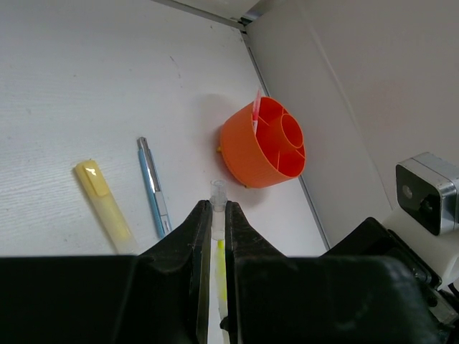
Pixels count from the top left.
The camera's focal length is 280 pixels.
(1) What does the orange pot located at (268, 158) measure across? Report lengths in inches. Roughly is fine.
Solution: 6 inches
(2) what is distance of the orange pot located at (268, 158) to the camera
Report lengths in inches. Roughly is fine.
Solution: 18 inches
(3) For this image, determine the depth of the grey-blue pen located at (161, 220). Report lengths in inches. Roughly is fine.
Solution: 14 inches
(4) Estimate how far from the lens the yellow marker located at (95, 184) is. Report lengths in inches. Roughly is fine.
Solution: 12 inches
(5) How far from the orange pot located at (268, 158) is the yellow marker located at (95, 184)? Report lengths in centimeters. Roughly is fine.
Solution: 27 centimeters
